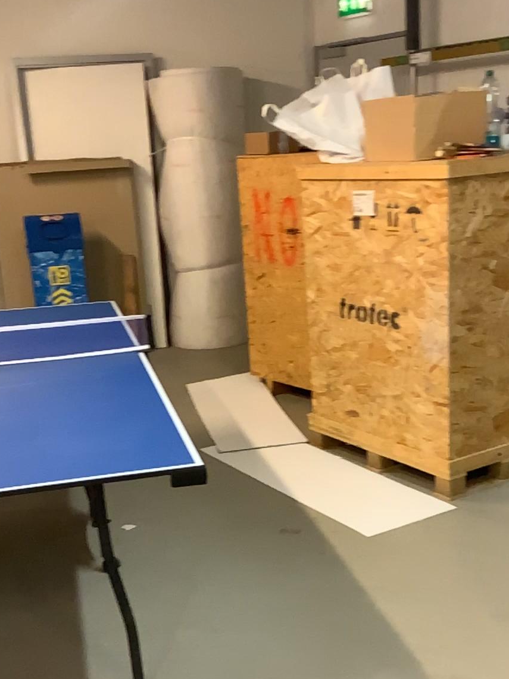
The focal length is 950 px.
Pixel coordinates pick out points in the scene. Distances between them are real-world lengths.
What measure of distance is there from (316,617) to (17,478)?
4.01 feet

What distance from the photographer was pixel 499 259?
3943 mm

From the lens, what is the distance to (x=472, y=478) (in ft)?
13.6

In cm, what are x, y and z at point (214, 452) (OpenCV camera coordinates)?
(-20, 56, 469)

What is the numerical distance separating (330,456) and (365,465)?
0.70ft

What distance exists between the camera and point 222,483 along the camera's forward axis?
4278 mm

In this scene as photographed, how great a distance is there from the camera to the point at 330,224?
4.41 metres

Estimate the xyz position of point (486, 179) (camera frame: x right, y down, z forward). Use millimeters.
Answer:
(928, -638, 3830)

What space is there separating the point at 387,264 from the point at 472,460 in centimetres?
91

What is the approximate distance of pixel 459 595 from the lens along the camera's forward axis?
312 centimetres

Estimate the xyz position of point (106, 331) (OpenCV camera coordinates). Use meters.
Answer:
(-0.57, -0.03, 3.68)

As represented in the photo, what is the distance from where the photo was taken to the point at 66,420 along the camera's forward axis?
2763 millimetres

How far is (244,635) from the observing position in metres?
2.95

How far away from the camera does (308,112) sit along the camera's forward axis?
440 cm

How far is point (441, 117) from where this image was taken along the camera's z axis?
3.83 m
